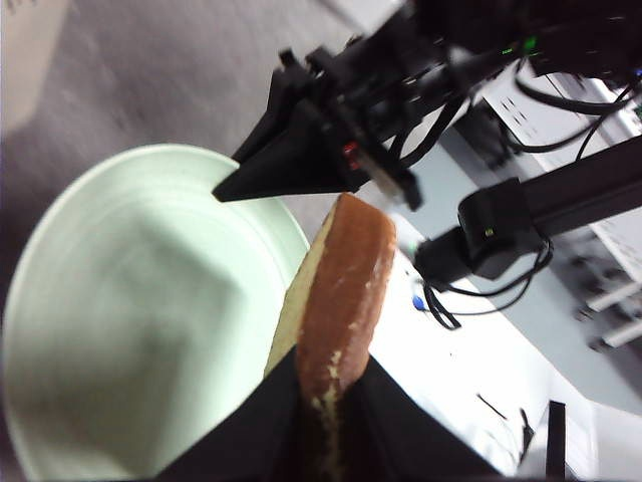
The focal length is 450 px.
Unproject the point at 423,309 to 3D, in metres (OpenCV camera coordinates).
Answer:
(0.111, 0.080, 0.533)

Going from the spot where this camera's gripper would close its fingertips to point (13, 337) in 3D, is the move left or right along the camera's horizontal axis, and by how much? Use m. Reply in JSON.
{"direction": "left", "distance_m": 0.120}

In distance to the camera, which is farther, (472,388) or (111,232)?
(472,388)

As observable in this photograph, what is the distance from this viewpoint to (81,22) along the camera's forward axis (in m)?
0.409

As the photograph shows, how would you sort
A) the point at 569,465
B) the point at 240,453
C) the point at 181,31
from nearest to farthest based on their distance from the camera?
1. the point at 240,453
2. the point at 181,31
3. the point at 569,465

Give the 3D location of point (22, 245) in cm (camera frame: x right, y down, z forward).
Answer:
(-19.7, 0.3, 29.5)

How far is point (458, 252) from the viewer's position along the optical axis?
20.37 inches

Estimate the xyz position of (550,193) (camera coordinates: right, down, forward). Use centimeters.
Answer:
(21.3, -4.6, 44.0)

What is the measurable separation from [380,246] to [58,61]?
0.396 metres

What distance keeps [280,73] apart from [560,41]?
158mm

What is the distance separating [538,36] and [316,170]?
141 mm

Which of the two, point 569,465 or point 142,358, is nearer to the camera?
point 142,358

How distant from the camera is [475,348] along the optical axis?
22.27 inches

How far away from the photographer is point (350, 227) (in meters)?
0.098

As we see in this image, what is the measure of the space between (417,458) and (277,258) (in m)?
0.238

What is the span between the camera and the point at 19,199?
1.009 feet

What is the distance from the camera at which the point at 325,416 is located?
3.38 inches

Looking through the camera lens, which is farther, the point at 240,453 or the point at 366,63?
the point at 366,63

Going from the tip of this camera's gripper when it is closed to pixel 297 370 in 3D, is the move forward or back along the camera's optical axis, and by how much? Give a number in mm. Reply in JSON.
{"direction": "back", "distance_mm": 26}

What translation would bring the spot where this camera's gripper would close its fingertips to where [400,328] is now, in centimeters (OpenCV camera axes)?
(7.7, 6.5, 37.0)

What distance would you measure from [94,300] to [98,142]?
0.629 ft

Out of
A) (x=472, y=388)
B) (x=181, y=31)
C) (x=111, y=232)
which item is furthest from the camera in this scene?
(x=472, y=388)

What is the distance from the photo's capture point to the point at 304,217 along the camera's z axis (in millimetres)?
479

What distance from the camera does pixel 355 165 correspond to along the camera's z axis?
0.841 feet

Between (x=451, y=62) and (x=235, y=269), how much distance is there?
0.181 metres

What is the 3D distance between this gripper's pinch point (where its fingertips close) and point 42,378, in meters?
0.140

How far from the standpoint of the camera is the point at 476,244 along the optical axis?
0.474m
